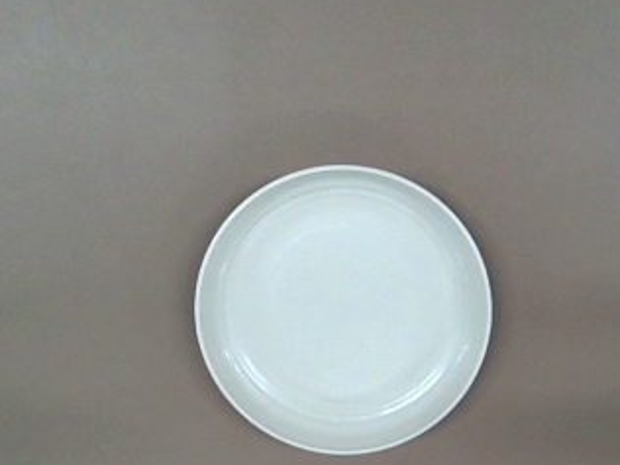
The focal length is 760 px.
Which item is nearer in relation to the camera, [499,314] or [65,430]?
[499,314]

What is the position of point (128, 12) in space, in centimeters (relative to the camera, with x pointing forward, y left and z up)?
(51.8, 11.6, 14.0)

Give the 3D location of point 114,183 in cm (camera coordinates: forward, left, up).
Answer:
(53.2, 13.1, 3.2)

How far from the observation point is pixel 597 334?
51.3 cm

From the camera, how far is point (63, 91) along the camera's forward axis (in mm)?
528

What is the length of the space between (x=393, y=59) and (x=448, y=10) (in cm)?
4.6

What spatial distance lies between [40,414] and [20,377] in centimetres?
3.1

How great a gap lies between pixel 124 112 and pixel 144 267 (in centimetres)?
10.4

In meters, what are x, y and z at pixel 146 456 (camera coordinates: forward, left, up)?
(0.555, 0.121, -0.166)

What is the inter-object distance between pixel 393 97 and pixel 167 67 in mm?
149

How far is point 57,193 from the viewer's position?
537 mm

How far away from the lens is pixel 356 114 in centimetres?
51.2

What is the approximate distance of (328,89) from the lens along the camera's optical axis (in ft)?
1.679

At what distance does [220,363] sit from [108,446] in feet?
0.375

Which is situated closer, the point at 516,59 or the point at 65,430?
the point at 516,59

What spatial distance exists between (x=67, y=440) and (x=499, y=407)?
0.317 metres

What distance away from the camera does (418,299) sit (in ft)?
1.699

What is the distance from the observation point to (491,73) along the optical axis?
0.501 metres

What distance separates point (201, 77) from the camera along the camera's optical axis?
0.519m

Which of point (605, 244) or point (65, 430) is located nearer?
point (605, 244)

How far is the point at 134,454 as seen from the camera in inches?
21.87
